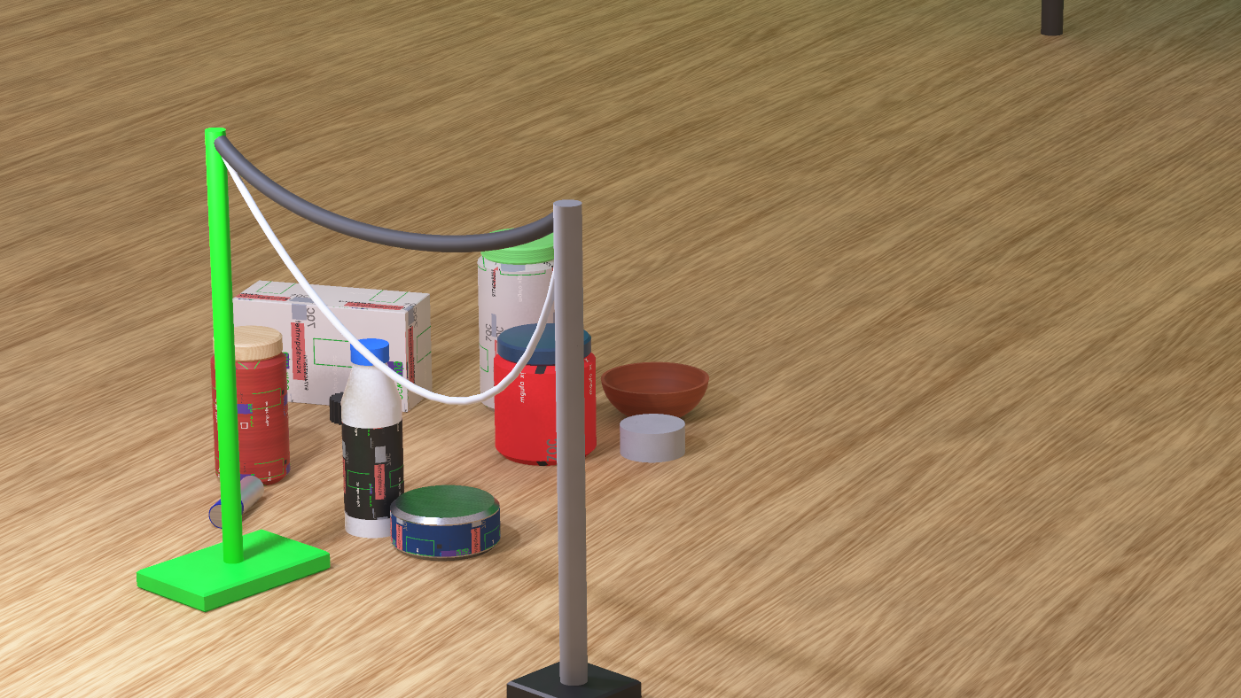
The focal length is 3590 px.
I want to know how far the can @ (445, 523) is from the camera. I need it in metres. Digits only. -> 2.74
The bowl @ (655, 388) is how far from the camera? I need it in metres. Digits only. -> 3.12
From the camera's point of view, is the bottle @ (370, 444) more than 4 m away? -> No.
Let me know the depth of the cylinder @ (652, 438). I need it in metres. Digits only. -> 2.96
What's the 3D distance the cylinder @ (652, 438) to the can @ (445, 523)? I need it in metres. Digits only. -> 0.28
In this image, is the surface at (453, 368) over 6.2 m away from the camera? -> No.
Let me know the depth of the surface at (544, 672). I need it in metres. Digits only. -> 2.49
